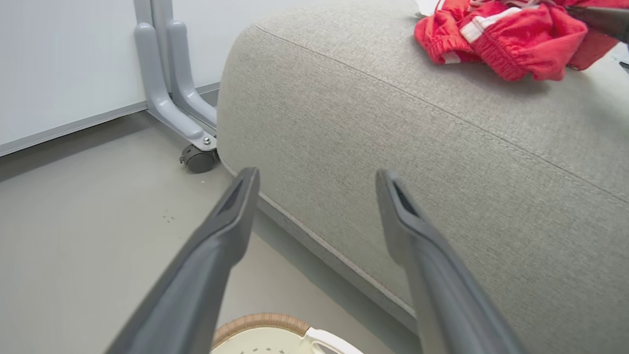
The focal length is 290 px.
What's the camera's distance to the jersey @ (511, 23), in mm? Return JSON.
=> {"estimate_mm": 237}
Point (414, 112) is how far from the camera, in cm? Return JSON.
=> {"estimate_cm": 26.3}
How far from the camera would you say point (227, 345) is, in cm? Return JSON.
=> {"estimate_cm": 25.9}
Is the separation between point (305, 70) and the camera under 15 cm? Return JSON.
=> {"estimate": false}
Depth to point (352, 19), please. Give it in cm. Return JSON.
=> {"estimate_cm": 34.5}
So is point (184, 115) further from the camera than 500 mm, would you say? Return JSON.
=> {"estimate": true}
